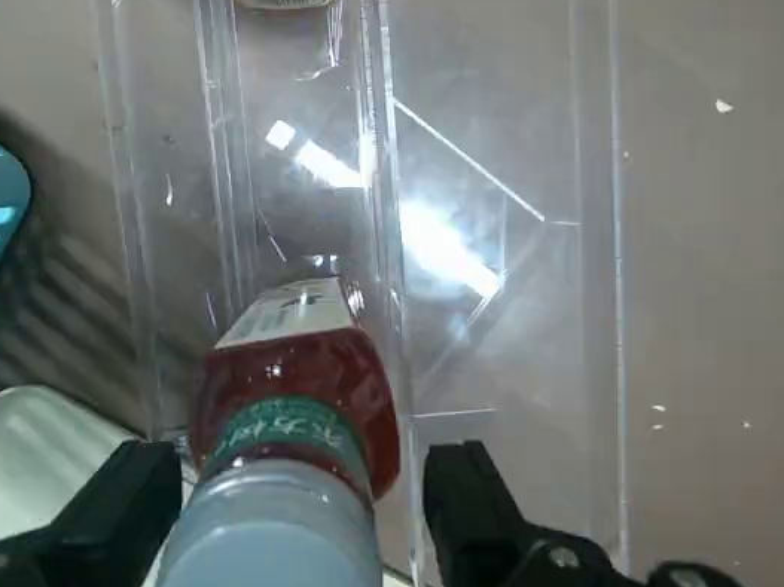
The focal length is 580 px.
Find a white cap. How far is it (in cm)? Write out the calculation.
Position in the image: (271, 543)
Endpoints: (168, 542), (375, 542)
Apparent size = 375 − 168 = 207 px
Actual size ≈ 3.7 cm
Distance = focal length × actual size / apparent size = 580 × 3.7 / 207 = 10.4 cm
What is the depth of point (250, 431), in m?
0.13
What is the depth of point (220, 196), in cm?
36.1
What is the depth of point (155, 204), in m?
0.36
